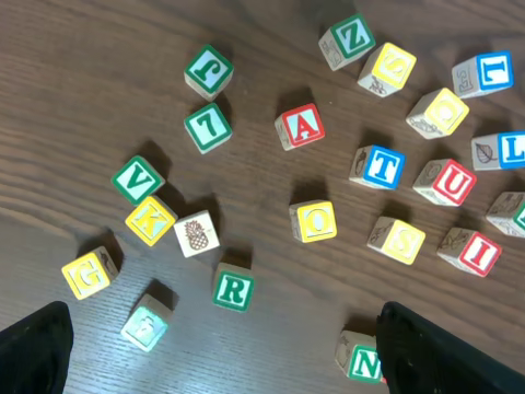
Looking at this shot, is the yellow cube at column 151, row 219 on the right side of the fingertips?

Nope

quick one: does the block at column 389, row 64 have to move left or right to line up with the gripper?

Left

Hey, is the pineapple drawing off to the right of your fingertips?

Nope

With respect to the red-edged cube at column 298, row 124, does the block at column 389, row 64 appear down or up in the frame?

Up

Looking at the frame, which way is the red-edged cube at column 298, row 124 from the pineapple drawing, up or down?

Up

Going by the image alone, is the block at column 389, row 64 on the right or the left of the red-edged cube at column 298, row 124?

Right

For reaching the yellow cube at column 151, row 219, does the red-edged cube at column 298, row 124 go up or down in the picture?

Down

